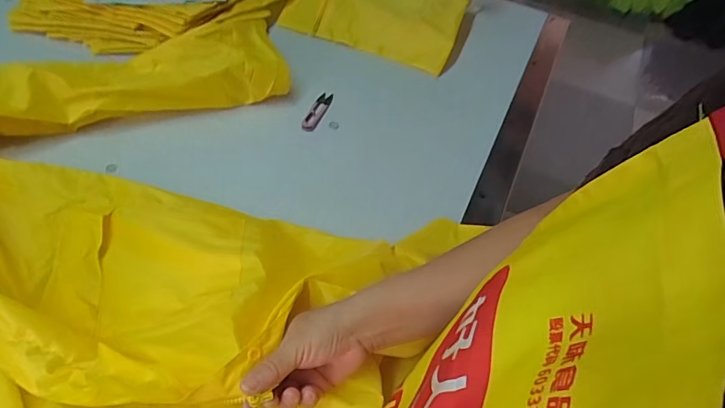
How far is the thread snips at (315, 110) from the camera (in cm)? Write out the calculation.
Edges: (329, 93), (305, 131)
True size ≈ 7.2 cm
Size in pixels = sqrt((329 - 305)^2 + (131 - 93)^2) = 45 px
Focal length ≈ 460 px
Distance = focal length * true size / size in pixels = 460 * 7.2 / 45 = 73.6 cm
